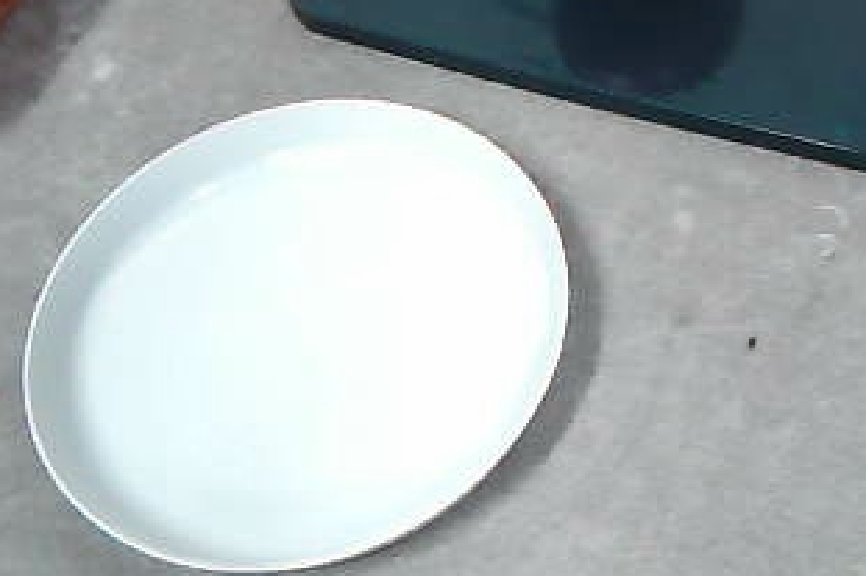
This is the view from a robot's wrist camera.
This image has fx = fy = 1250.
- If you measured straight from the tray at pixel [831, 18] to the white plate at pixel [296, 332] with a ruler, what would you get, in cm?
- 22.7 centimeters.
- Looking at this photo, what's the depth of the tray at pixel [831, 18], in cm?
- 46.5 centimeters.
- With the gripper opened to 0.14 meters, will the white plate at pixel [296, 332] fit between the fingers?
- No.
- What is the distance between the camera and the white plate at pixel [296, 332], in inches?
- 17.1 inches.
